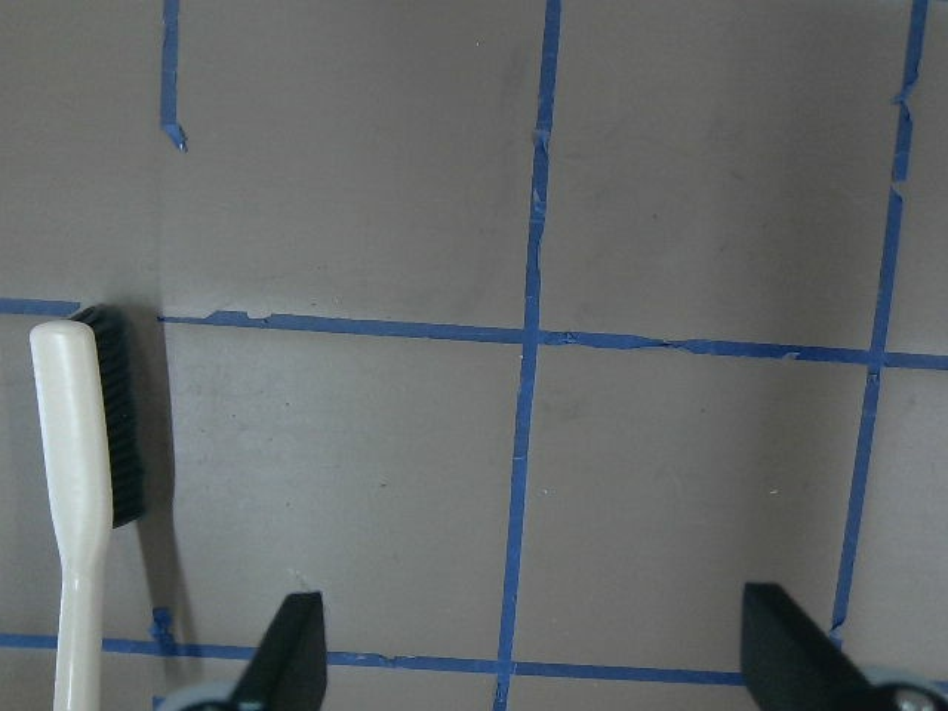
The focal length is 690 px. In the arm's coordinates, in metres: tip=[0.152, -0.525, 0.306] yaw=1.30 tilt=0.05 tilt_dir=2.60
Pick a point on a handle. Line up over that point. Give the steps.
Handle: pixel (64, 344)
Going straight down, the gripper lands at: (490, 413)
Offset right in the picture ≈ -0.251 m
Offset up in the picture ≈ 0.057 m
Picture right, in the arm's axes = (cos(yaw), sin(yaw)) = (cos(1.30), sin(1.30)) = (0.267, 0.964)
Picture up, in the arm's axes = (-sin(yaw), cos(yaw)) = (-0.964, 0.267)
Move = offset right * picture right + offset up * picture up = -0.251 * (0.267, 0.964) + 0.057 * (-0.964, 0.267) = (-0.122, -0.227) m
Goal = tip + move = (0.152, -0.525) + (-0.122, -0.227) = (0.030, -0.752) m
Length of the move = sqrt((-0.122)^2 + (-0.227)^2) = 0.258 m
Already lined up (within 0.02 m)? 0.258 >= 0.02, so no
